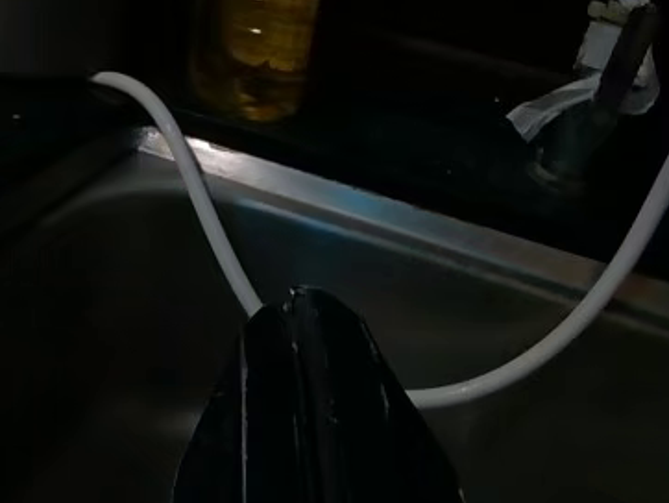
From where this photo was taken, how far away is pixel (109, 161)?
Pixel (109, 161) sits about 44.7 centimetres away.
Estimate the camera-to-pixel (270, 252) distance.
45.5 centimetres.
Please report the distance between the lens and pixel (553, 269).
43.2 centimetres, roughly.
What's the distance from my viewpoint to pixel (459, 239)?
About 43.9 centimetres from the camera.
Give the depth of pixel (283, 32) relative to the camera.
Somewhere near 45.9 centimetres.
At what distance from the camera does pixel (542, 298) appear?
Around 43.2 centimetres.
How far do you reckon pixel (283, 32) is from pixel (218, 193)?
About 10.8 centimetres.
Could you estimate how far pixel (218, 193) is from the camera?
I'd say 45.0 centimetres.
